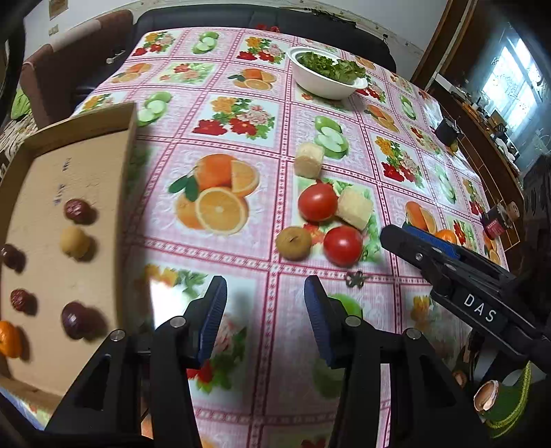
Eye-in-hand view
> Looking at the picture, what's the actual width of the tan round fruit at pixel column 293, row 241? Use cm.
2.8
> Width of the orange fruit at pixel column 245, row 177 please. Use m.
0.027
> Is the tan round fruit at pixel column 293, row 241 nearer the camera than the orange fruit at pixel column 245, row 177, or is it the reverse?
tan round fruit
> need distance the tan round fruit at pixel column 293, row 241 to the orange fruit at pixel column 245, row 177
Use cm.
8.4
